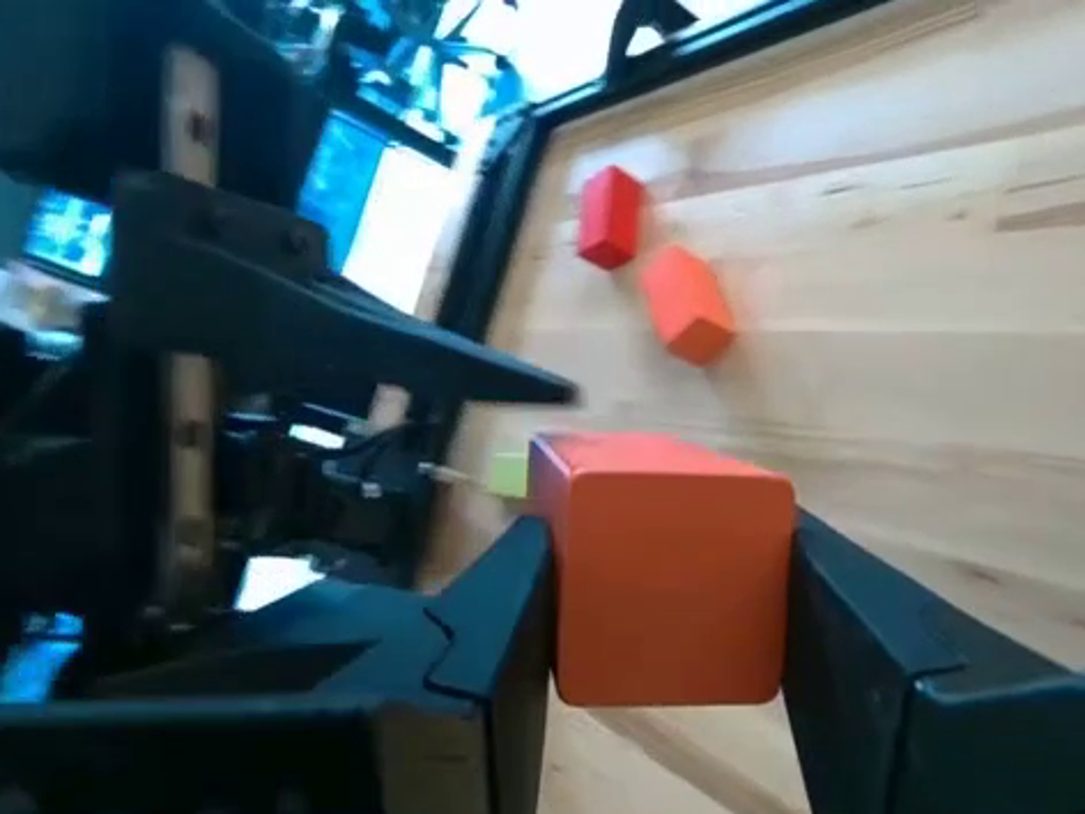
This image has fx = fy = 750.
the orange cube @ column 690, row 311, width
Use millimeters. 42 millimeters
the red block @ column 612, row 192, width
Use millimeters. 39 millimeters
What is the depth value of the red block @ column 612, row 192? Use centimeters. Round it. 50 centimeters
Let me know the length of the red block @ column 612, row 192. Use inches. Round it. 3 inches
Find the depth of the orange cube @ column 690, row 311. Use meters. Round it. 0.40 meters
